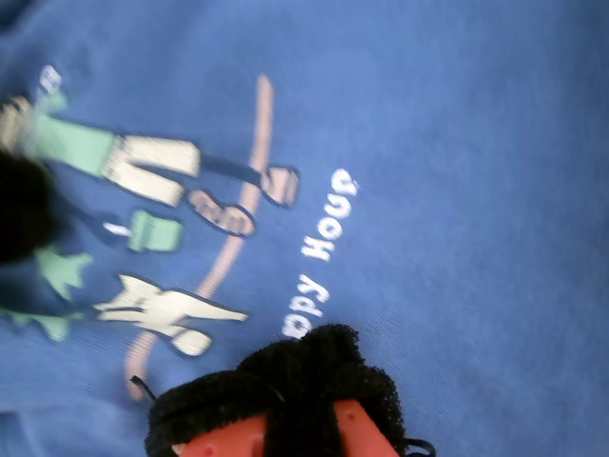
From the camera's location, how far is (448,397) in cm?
11.3

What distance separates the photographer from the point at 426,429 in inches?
4.48

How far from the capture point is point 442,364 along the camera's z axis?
0.372 ft

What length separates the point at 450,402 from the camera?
0.113 metres

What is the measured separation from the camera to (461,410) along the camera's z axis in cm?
11.2

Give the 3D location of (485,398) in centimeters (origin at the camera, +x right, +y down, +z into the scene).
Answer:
(7.1, 5.8, 11.0)

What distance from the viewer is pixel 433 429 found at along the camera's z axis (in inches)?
4.47

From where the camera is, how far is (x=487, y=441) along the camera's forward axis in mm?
110

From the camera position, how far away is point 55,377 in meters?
0.113

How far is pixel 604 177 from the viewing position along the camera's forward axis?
98mm

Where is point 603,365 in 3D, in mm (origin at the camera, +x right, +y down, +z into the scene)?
(104, 44, 100)

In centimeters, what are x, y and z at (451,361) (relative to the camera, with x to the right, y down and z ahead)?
(6.0, 4.6, 11.3)
